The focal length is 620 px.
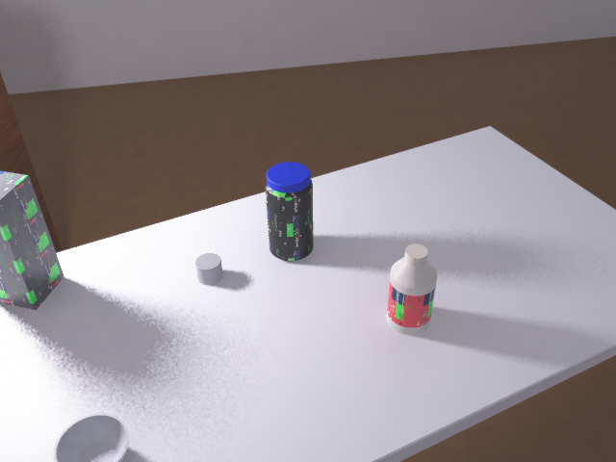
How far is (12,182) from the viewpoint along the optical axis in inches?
33.84

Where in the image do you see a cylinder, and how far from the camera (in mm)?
(209,269), 955 mm

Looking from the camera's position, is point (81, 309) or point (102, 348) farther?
point (81, 309)

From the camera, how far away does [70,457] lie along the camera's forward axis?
734 millimetres

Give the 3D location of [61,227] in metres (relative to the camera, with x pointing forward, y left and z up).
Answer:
(2.403, 0.951, 0.013)

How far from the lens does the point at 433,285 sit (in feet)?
2.765

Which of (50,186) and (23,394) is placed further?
(50,186)

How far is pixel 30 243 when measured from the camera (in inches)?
35.43

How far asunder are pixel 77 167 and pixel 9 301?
1.915 meters

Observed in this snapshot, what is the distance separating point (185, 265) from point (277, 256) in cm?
15.1

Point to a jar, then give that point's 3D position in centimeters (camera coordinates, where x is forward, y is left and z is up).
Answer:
(290, 211), at (94.5, 2.7, 3.0)

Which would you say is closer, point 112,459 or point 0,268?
point 112,459

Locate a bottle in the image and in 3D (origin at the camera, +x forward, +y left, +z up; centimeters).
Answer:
(411, 292), at (83.6, -13.9, -8.2)

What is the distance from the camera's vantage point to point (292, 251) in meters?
0.995

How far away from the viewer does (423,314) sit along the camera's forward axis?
86.5cm

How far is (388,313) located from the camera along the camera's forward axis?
2.939 ft

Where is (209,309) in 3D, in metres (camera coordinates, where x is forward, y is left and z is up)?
(0.934, 0.148, -0.117)

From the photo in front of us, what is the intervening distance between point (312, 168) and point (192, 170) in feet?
1.710

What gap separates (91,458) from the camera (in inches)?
29.11

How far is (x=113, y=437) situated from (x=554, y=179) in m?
0.899
